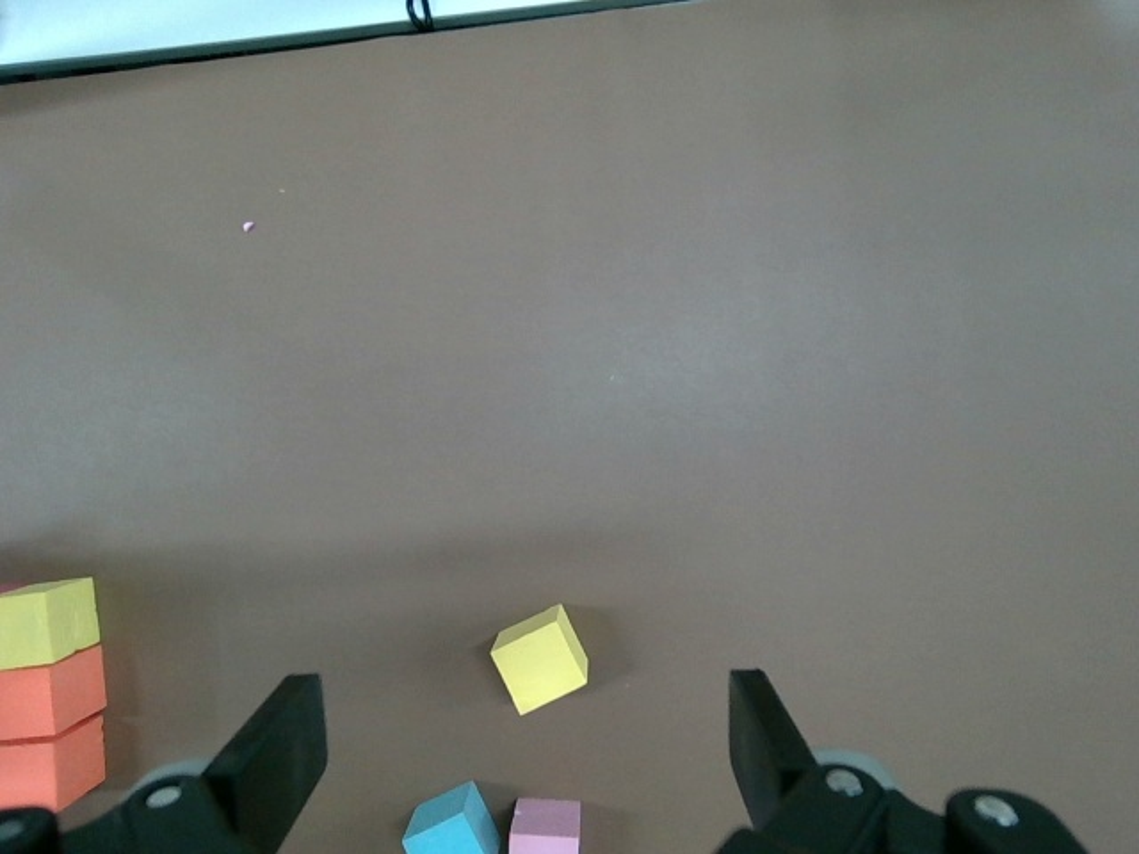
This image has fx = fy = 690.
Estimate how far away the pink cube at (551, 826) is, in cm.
59.9
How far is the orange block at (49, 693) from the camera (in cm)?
60.1
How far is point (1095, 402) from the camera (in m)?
0.613
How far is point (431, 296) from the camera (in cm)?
63.6
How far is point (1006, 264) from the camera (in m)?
0.615
